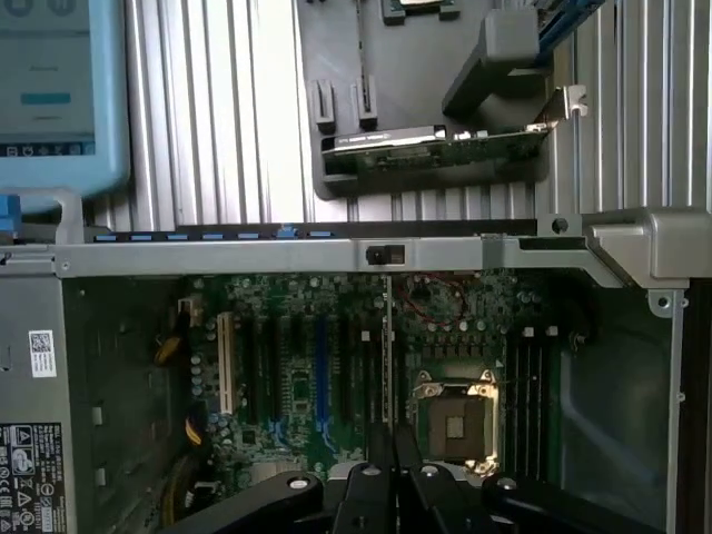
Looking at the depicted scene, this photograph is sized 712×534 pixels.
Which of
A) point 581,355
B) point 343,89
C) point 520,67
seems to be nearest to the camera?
point 520,67

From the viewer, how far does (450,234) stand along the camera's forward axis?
0.37 meters

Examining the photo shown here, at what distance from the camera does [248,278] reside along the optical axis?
1.239ft

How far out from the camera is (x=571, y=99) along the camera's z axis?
9.94 inches

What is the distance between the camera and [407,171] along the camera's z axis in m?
0.38

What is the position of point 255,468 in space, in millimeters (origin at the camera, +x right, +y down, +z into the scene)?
(-89, 175, 388)

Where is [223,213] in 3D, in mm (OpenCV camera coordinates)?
(-118, -53, 390)

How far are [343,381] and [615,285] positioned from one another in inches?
8.87

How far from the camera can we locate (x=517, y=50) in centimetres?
24.2

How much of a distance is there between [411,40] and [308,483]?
0.38 m

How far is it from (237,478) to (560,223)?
13.33 inches

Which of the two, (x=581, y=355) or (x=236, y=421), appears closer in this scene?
(x=581, y=355)

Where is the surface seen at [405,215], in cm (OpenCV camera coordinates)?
(4.5, -5.0, 38.8)

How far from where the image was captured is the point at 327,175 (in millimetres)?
353

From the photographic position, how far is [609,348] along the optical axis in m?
0.31

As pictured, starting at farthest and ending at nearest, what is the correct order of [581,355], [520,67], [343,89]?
[343,89] > [581,355] > [520,67]

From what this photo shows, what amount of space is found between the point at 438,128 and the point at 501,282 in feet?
0.47

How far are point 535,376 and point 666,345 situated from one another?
0.500 feet

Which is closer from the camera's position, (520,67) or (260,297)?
(520,67)

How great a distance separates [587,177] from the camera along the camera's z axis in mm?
385

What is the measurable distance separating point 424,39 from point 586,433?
1.149ft

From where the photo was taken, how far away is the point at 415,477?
0.321ft
